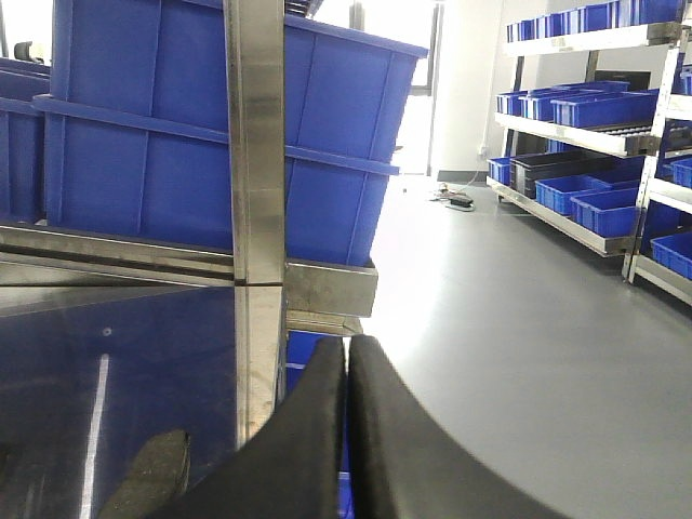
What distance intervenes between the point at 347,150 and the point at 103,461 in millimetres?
496

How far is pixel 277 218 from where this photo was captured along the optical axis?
2.074 ft

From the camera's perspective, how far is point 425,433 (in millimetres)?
77

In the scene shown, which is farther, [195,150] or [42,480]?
[195,150]

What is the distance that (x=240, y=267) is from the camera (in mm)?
644

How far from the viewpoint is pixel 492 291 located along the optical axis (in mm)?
3217

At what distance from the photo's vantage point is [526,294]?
327.3 cm

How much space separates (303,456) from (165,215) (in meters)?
0.675

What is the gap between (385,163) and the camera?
74.7cm

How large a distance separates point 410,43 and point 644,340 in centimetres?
264.5

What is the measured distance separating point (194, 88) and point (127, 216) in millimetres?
189

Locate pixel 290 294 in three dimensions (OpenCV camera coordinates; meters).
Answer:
(-0.075, 0.071, 0.721)

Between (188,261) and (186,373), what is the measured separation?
0.253 m

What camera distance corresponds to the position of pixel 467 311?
2.924 metres

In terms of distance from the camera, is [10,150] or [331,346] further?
[10,150]

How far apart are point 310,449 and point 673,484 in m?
2.128

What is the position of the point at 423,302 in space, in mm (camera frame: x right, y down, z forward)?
(425, 330, 2932)

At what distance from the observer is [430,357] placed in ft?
7.774

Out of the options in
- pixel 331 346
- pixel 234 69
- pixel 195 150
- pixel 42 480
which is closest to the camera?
pixel 331 346

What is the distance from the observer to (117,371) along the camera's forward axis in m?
0.454

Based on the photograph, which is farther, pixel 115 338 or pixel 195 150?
pixel 195 150

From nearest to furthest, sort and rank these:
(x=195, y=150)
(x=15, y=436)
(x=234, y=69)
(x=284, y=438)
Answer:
(x=284, y=438)
(x=15, y=436)
(x=234, y=69)
(x=195, y=150)

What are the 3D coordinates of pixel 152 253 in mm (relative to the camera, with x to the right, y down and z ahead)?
(-244, 14, 678)
